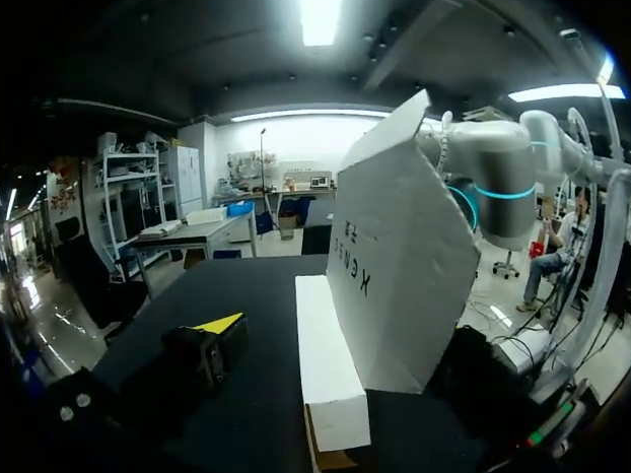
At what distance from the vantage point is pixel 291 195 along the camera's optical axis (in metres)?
4.36

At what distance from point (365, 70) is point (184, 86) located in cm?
346.2

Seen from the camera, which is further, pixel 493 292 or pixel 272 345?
pixel 493 292

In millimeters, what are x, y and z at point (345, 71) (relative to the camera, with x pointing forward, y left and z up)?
(3202, -542, 3217)

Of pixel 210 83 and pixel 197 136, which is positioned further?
pixel 197 136

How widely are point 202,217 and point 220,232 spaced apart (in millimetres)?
380

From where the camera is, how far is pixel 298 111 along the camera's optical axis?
3915mm

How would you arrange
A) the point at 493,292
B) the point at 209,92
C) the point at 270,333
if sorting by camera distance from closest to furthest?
the point at 270,333 < the point at 493,292 < the point at 209,92

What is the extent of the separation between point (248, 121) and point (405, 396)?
5.21m

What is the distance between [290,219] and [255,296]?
3.49 meters

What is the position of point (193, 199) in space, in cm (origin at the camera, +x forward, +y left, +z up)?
(359.7, 236.1, 73.0)

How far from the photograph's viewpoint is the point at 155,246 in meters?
1.18

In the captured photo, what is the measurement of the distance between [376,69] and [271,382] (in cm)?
393.6

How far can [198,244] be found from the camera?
1190mm

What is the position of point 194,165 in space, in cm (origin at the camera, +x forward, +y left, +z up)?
(353.9, 238.1, 139.8)

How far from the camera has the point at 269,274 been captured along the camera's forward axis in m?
0.64

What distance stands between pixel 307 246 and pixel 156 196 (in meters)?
3.00

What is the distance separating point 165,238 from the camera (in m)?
1.21

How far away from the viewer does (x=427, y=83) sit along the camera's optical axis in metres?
3.16

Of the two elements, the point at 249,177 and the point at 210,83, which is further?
the point at 249,177

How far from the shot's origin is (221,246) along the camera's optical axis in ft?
11.05

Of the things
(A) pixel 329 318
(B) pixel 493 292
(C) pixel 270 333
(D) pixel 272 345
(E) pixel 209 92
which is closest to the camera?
(A) pixel 329 318

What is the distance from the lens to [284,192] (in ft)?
13.75
